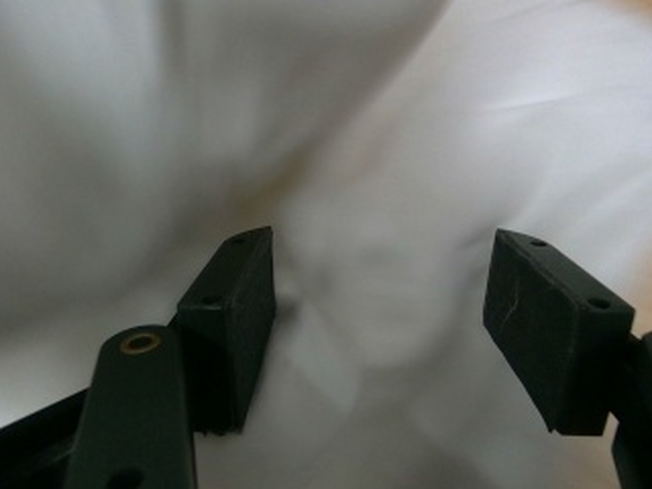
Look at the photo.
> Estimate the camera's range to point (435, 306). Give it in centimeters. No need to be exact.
Point (435, 306) sits about 10 centimeters away.
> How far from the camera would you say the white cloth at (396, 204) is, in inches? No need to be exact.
About 5 inches.
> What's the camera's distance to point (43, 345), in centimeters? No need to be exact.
The depth is 11 centimeters.
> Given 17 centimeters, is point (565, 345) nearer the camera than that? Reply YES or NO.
YES
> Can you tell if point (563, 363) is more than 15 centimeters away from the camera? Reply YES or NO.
NO
